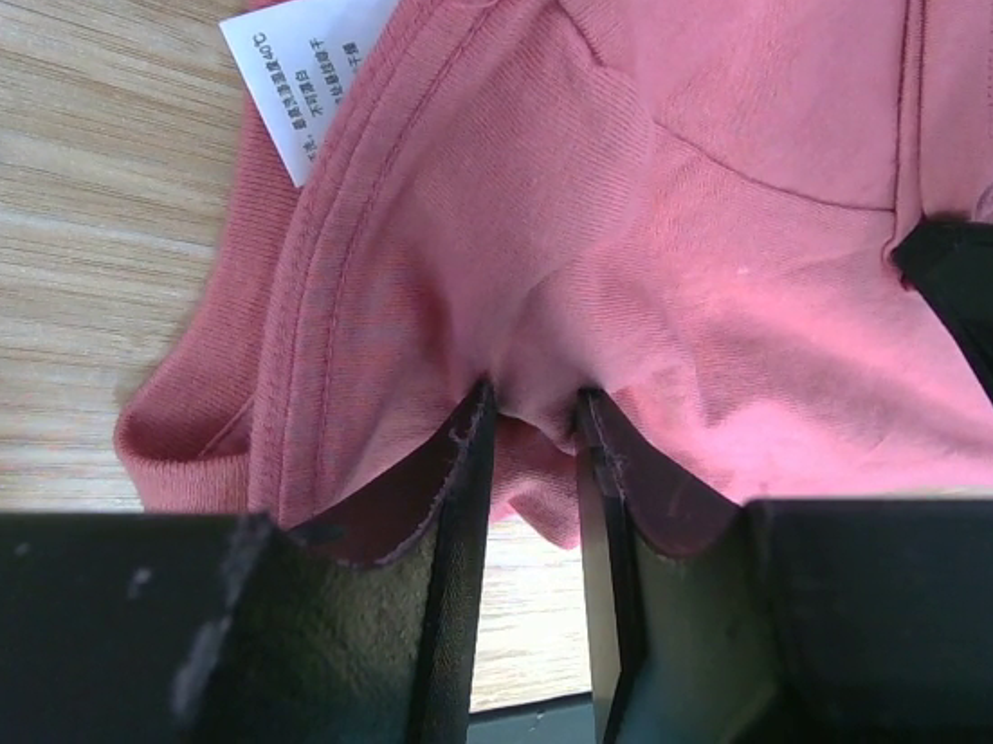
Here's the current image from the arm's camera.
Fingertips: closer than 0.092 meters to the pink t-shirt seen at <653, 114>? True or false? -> true
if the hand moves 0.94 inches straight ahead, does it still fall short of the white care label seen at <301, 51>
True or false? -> false
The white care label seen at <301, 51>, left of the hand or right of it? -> left
